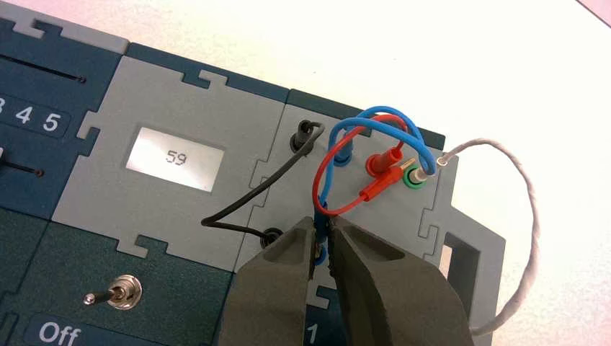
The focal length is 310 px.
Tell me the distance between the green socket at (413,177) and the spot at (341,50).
Roughly 167 mm

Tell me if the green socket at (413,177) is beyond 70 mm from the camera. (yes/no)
Yes

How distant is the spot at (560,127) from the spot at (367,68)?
Roughly 192 mm

